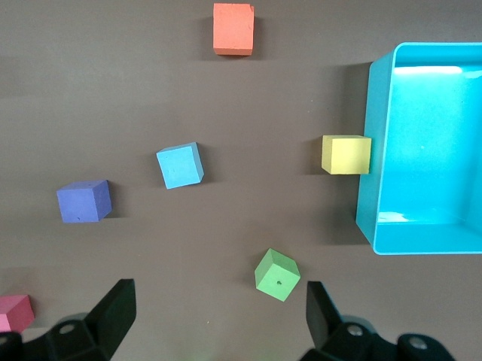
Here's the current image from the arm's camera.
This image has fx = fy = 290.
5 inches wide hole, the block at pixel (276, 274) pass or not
yes
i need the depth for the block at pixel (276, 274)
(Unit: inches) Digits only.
21
